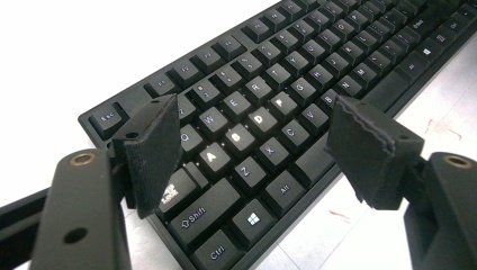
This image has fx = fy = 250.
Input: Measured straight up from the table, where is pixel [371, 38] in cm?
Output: About 2.1 cm.
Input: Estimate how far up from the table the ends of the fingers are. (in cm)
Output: About 5.5 cm.
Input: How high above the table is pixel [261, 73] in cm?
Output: About 1.6 cm.
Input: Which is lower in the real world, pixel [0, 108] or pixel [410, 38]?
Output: Pixel [0, 108].
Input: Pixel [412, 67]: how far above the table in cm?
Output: About 1.9 cm.
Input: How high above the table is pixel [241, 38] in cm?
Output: About 1.8 cm.
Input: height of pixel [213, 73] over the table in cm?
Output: About 1.8 cm.
